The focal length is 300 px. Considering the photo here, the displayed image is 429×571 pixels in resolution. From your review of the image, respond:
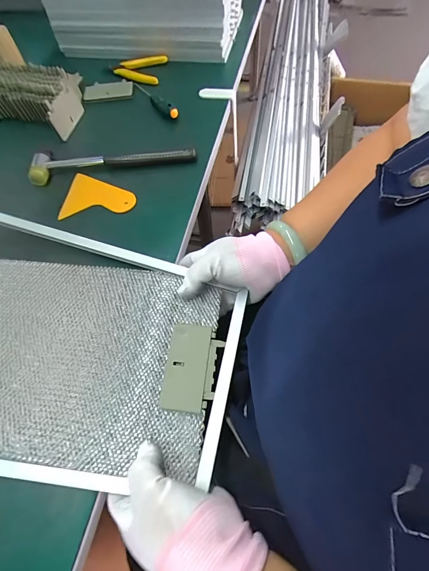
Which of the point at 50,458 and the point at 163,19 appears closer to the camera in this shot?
the point at 50,458

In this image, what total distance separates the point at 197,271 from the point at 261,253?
0.068 metres

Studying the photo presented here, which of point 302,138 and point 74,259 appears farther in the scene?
point 302,138

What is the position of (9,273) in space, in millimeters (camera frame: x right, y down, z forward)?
(-245, -14, 364)

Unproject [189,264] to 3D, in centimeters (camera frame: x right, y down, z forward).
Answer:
(-2.9, -2.5, 35.7)

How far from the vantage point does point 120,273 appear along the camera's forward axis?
35.5 cm

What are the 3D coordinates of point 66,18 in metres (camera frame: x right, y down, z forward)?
(-0.284, -0.514, 0.586)

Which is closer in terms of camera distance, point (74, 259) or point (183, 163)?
point (74, 259)

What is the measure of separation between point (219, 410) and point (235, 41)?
0.671 metres

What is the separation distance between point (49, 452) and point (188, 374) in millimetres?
137

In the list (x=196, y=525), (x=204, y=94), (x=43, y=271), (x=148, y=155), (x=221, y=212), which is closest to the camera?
(x=196, y=525)

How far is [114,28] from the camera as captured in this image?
576 millimetres

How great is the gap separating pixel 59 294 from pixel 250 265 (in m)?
0.220

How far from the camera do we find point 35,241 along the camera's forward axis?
1.258 ft

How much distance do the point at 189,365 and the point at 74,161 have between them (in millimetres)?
343

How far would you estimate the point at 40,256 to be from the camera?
39.1 cm

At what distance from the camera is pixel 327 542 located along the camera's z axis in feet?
0.569

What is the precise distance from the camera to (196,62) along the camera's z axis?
1.893ft

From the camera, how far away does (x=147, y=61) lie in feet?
1.896

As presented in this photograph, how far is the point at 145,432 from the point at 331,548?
168 millimetres

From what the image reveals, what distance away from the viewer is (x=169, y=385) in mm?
294

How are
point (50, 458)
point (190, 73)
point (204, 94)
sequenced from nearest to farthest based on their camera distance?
point (50, 458)
point (204, 94)
point (190, 73)

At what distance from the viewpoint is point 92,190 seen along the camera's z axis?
0.429 meters
